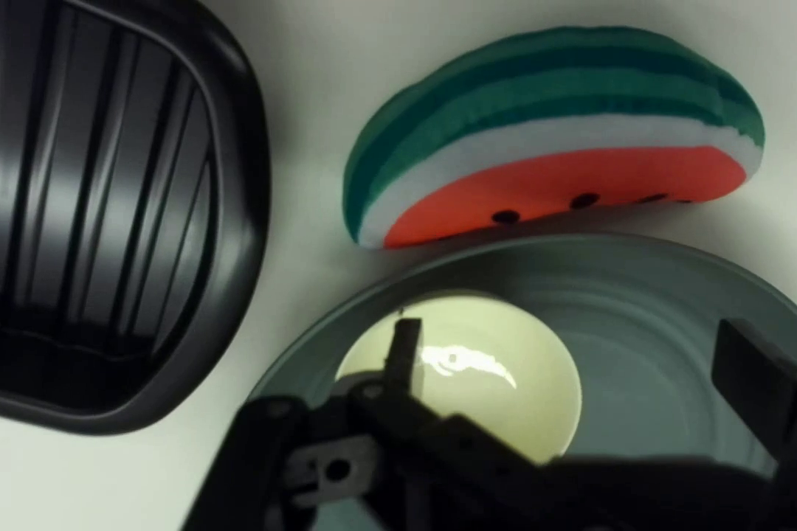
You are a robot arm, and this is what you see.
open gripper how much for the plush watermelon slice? 5.0 cm
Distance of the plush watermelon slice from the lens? 13.6 cm
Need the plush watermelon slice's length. 11.7 cm
